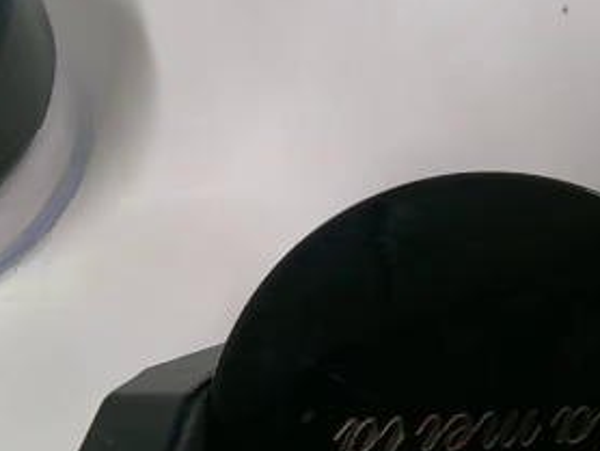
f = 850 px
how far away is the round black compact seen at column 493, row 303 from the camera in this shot 7.4 centimeters
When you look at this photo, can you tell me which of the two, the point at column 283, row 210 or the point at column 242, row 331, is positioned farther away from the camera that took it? the point at column 283, row 210
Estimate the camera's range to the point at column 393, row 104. 13.0 centimeters
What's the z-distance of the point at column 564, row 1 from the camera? 13.6 centimeters
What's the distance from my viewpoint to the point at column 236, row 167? 12.8 centimeters
